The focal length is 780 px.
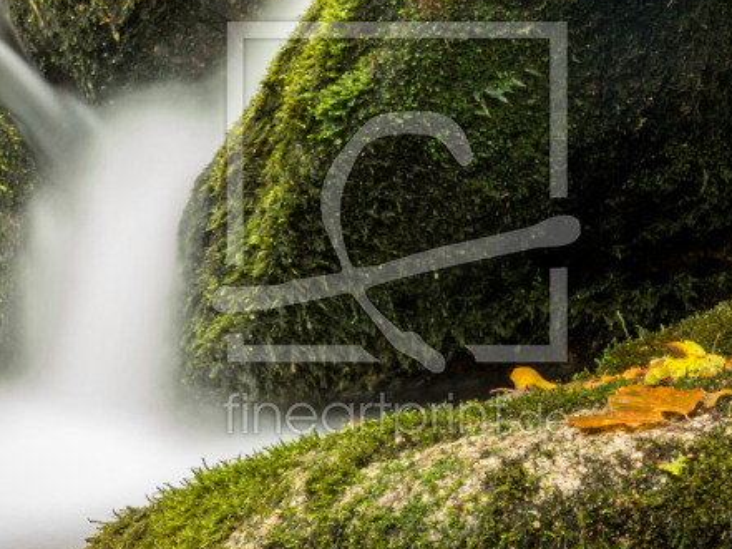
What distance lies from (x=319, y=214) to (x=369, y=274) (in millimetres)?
375

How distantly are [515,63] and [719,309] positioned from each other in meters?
1.42

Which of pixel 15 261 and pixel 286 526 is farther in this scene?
pixel 15 261

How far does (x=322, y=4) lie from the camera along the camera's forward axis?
3774mm

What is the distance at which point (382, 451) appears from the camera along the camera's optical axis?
253 centimetres

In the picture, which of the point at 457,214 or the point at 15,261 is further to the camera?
the point at 15,261

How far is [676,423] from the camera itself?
2.14 metres

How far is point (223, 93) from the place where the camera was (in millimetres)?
5139

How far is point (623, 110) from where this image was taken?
143 inches

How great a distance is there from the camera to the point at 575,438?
86.8 inches

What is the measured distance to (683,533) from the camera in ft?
6.09

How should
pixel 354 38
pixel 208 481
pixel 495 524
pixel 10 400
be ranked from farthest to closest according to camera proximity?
pixel 10 400 → pixel 354 38 → pixel 208 481 → pixel 495 524

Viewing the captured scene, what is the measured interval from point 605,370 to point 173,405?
2.24 metres

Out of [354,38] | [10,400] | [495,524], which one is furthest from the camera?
[10,400]

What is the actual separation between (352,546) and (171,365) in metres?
2.30

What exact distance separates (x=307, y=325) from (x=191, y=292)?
2.46 ft

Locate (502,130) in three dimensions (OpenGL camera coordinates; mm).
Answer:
(625, 663, -3512)

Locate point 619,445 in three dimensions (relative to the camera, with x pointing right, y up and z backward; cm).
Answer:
(68, -46, -210)

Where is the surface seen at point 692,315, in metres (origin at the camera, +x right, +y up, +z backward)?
(1.55, -0.19, -3.64)

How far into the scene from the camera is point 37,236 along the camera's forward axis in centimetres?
486

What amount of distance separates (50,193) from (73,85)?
2.61ft

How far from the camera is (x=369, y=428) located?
267 cm

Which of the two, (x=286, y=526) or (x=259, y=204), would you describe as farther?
(x=259, y=204)
